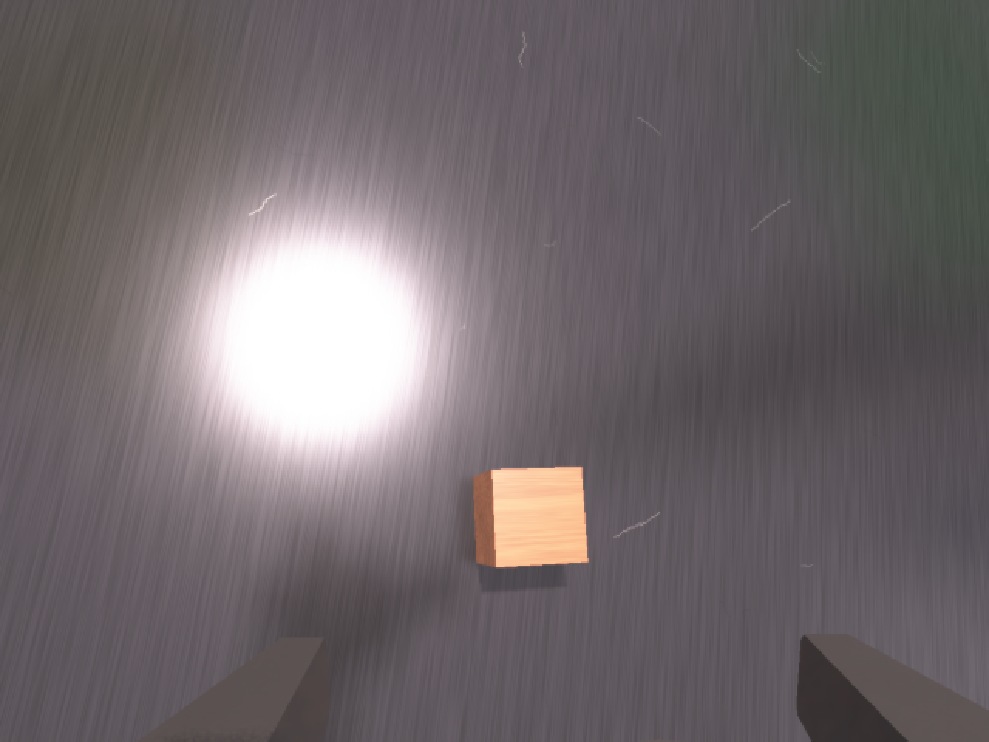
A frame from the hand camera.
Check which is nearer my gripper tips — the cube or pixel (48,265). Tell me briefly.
The closer one is the cube.

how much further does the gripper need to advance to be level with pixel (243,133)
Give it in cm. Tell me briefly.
19.1 centimeters from the fingertips.

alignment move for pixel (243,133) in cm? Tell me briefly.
Just 11.0 centimeters left and 11.0 centimeters up.

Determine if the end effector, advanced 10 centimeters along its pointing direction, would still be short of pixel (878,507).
Yes.

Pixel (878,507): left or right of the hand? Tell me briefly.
I'd say right.

